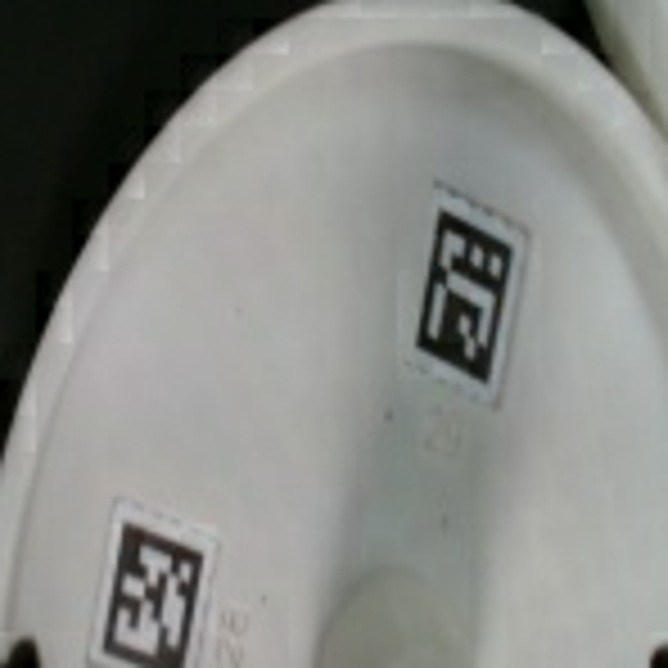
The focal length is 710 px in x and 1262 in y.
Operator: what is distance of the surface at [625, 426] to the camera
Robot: 19.2 cm
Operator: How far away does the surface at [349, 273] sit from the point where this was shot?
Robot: 17.4 cm
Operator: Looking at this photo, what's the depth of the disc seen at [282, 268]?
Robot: 17.1 cm
